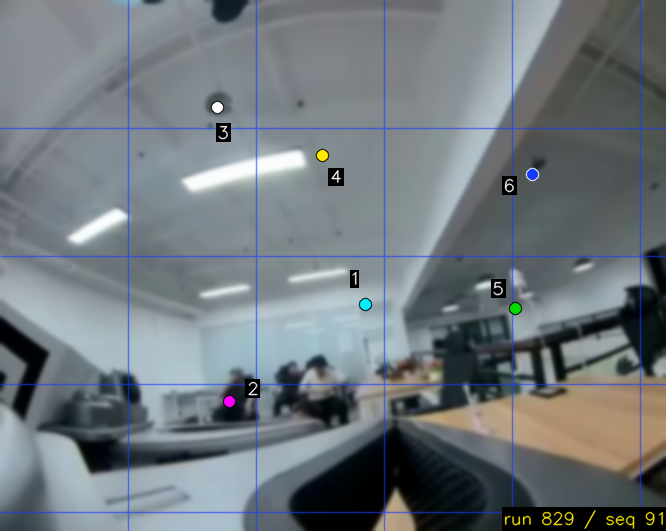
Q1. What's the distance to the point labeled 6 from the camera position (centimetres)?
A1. about 278 cm

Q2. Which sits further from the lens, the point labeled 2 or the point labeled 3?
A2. the point labeled 2

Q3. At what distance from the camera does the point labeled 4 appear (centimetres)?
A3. about 302 cm

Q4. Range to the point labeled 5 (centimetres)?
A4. about 511 cm

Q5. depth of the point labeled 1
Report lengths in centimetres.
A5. about 550 cm

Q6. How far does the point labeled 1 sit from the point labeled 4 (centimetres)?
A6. about 352 cm

